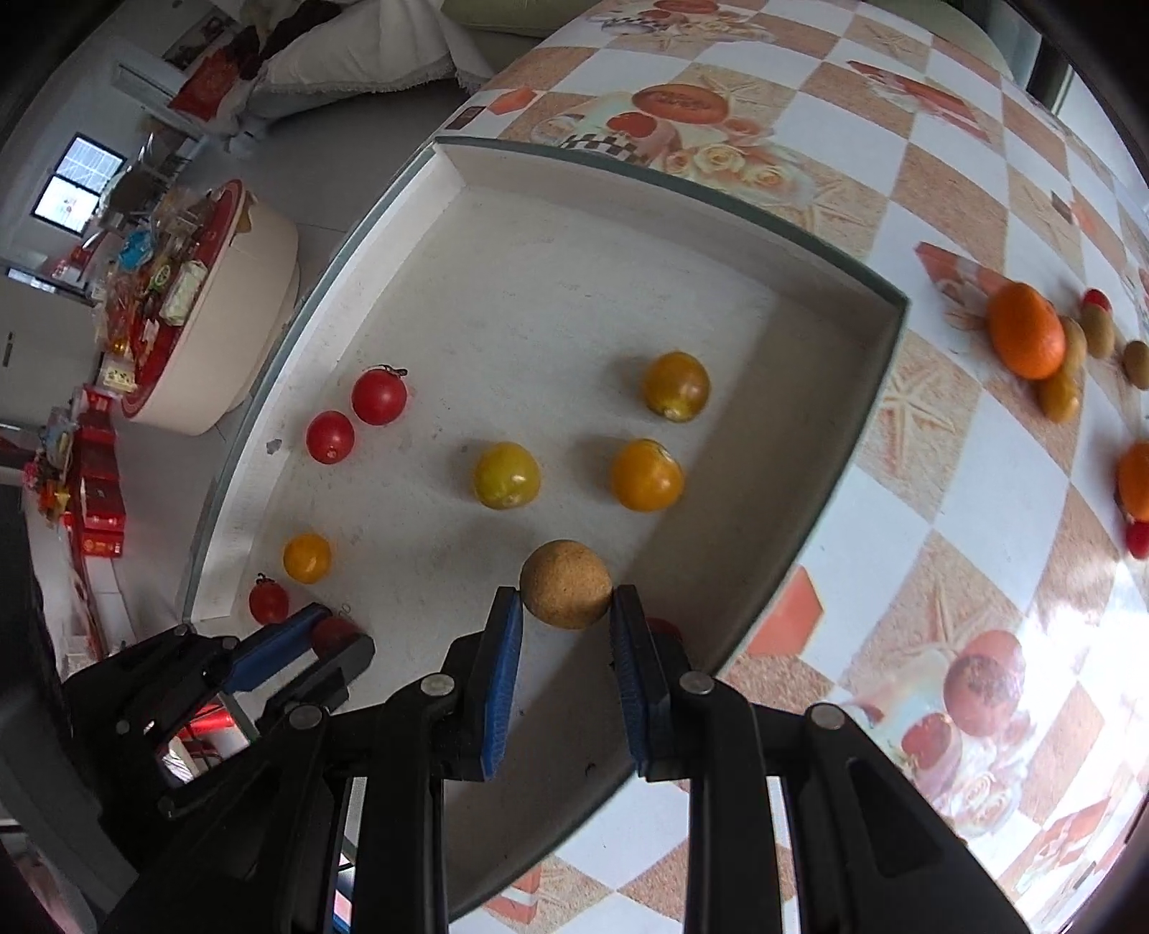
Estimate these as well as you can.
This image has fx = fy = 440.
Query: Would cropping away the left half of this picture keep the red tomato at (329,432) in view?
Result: no
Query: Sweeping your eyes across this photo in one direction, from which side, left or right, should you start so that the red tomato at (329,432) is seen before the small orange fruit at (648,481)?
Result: left
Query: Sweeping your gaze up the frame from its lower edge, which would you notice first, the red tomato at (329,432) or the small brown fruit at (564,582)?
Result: the small brown fruit
